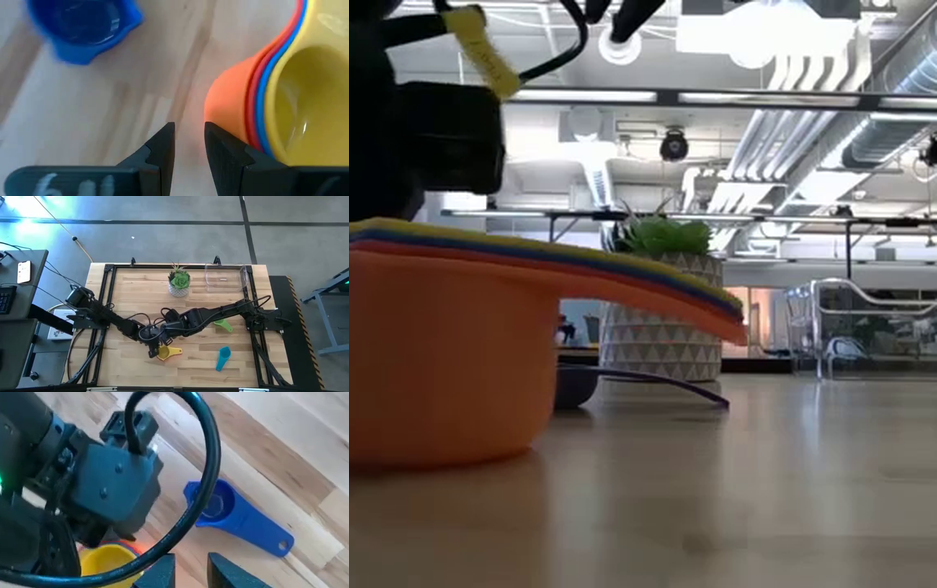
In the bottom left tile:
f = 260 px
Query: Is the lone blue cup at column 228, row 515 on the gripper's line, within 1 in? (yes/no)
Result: No
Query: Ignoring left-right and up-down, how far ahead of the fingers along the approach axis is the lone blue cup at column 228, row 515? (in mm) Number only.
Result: 169
